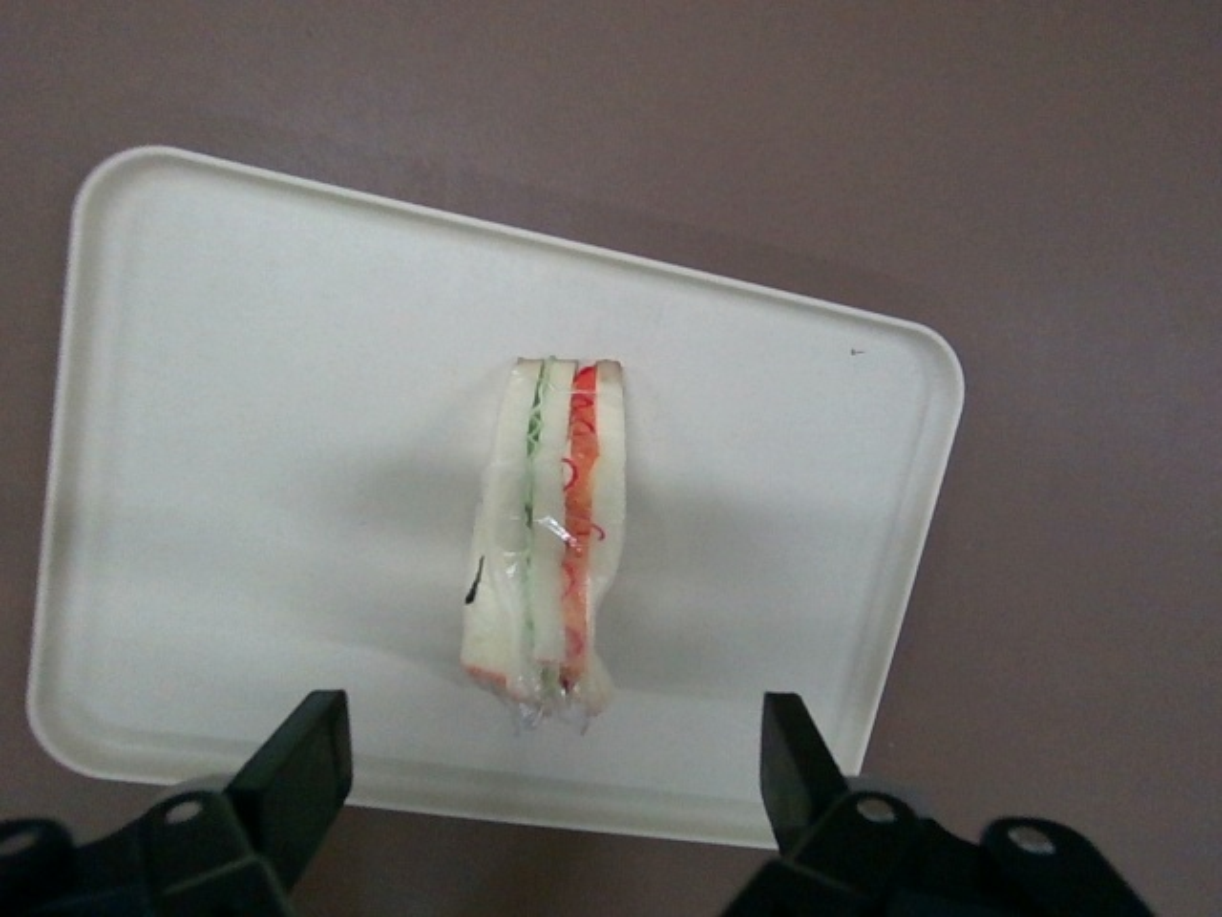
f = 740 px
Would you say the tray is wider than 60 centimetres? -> no
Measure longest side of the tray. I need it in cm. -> 38.6 centimetres end to end.
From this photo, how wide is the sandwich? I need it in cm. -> About 5.8 centimetres across.
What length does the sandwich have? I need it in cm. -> I'd put the sandwich at 14.4 centimetres.
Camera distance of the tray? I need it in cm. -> Its depth is about 31.0 centimetres.
